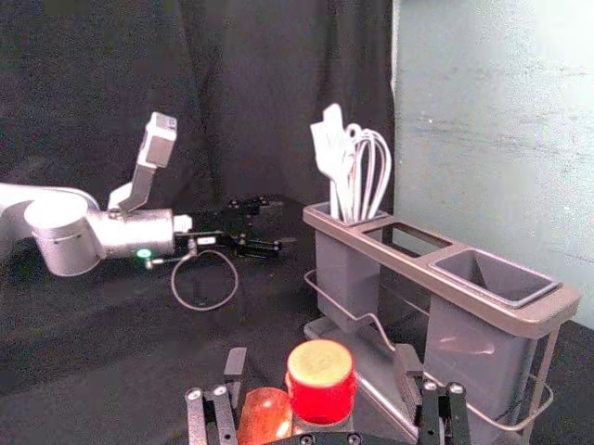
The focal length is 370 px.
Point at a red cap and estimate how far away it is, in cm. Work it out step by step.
Pixel: (320, 379)
Opposite edges: (288, 387), (354, 376)
Span in pixels = √((354 - 288)² + (387 - 376)²) = 67 px
Actual span ≈ 2.9 cm
Distance from the camera = focal length × actual span / span in pixels = 370 × 2.9 / 67 = 16.0 cm
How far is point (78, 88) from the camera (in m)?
0.72
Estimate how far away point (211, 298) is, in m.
0.52
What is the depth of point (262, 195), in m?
0.99
